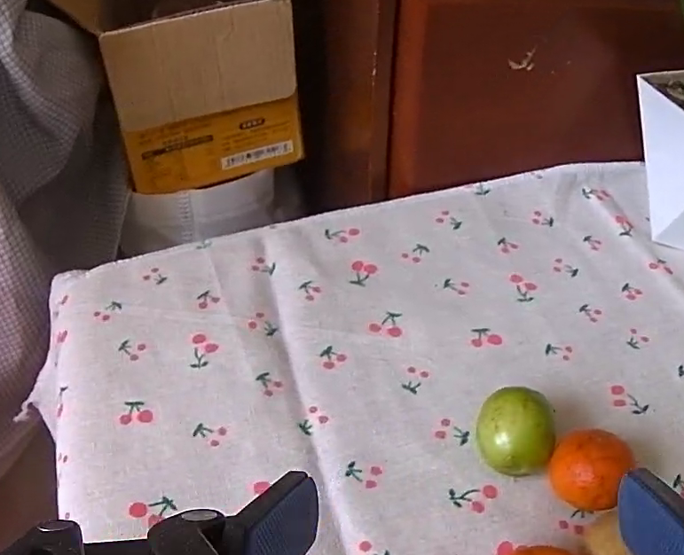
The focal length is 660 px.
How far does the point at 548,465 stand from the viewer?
0.743 ft

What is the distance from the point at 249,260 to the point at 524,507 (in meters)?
0.175

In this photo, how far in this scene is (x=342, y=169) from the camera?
41.9 cm

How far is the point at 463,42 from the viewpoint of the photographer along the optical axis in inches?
11.93

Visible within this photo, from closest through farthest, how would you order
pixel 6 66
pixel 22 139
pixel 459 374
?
pixel 459 374, pixel 6 66, pixel 22 139

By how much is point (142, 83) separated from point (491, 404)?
0.996 ft

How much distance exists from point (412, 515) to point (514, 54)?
0.225 meters

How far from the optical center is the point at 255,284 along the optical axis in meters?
0.310

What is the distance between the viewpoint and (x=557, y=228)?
346 mm

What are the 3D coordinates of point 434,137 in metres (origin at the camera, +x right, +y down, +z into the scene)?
(0.047, -0.073, 0.339)

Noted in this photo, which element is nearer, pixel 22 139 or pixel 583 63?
pixel 583 63

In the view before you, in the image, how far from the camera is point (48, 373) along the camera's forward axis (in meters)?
0.334

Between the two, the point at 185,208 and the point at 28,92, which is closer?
the point at 28,92

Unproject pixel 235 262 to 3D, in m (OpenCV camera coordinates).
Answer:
(-0.052, -0.007, 0.321)

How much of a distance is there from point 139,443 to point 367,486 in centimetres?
8.9

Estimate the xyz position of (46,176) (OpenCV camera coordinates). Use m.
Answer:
(-0.194, -0.066, 0.399)

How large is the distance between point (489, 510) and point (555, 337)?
0.313 ft

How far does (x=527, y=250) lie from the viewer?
33.1cm

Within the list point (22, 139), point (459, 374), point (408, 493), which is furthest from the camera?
point (22, 139)

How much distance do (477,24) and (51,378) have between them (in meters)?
0.281

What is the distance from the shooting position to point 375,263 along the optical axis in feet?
1.053

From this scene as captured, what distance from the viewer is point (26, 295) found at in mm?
380

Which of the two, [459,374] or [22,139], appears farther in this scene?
[22,139]
